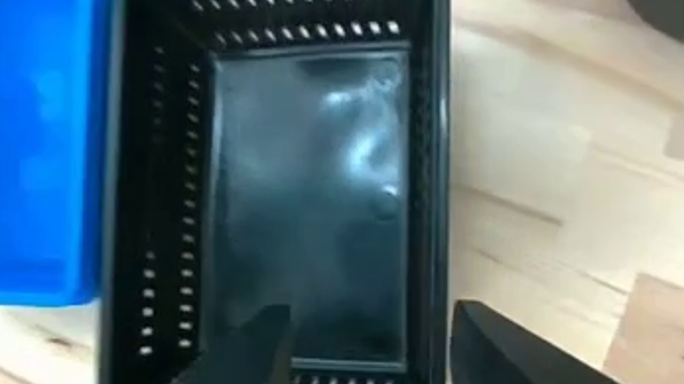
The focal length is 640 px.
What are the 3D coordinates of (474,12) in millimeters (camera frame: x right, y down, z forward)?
(54, -74, 270)

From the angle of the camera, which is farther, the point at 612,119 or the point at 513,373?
the point at 612,119

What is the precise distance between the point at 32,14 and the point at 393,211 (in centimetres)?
19.7

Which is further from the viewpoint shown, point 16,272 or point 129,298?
point 16,272

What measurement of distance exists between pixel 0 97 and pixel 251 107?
0.126 m

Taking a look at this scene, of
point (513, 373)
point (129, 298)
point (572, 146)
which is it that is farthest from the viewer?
point (572, 146)

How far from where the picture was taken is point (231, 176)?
0.272 m

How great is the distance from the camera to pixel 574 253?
0.811 ft

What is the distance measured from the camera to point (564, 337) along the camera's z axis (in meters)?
0.244

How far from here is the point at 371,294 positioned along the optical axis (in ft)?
0.826

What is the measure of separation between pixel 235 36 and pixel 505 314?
155 mm

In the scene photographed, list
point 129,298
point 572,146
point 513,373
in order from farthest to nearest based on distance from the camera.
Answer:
point 572,146 > point 129,298 > point 513,373

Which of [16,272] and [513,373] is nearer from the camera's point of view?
[513,373]

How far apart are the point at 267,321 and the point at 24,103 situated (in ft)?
0.838

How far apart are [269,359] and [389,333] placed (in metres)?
0.173

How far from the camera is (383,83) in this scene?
262 mm

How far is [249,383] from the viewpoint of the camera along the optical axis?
0.074 meters

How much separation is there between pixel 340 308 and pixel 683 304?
12.6 cm

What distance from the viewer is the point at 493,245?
254mm

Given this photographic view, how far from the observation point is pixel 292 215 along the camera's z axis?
26.4 cm

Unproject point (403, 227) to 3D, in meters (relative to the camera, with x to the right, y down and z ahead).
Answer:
(0.024, 0.014, 0.253)

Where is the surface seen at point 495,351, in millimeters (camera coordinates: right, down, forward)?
(20, 21, 84)

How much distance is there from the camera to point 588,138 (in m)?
0.252
